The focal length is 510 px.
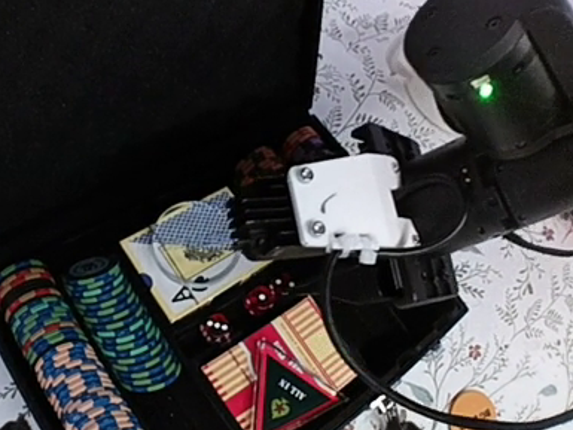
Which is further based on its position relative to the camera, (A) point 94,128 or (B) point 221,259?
(B) point 221,259

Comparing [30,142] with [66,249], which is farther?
[66,249]

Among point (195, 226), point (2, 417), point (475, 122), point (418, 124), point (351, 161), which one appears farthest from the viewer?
point (418, 124)

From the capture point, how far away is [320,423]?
303 mm

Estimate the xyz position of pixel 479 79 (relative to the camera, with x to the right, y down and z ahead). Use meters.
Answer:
(0.072, -0.048, 0.173)

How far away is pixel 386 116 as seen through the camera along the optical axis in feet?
1.614

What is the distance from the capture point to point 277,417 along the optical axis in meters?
0.297

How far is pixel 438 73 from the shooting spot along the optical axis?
0.182 metres

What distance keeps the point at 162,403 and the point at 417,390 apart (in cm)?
19.5

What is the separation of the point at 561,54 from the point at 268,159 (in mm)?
232

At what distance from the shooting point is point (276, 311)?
343 mm

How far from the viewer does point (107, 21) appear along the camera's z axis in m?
0.252

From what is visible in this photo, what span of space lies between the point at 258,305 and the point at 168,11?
0.648ft

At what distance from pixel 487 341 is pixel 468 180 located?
22.5 centimetres

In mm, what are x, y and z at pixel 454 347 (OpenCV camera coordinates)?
(141, 108, 397)

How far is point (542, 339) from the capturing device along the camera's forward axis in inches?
16.99

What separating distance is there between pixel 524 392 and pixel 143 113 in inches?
15.15

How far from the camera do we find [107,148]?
0.994ft

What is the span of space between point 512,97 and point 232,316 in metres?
0.230

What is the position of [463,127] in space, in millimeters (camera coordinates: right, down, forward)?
(73, -35, 198)

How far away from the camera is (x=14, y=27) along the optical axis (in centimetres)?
21.4

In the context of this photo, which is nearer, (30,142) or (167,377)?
(30,142)

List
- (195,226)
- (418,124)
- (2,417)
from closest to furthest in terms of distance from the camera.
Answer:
(2,417), (195,226), (418,124)
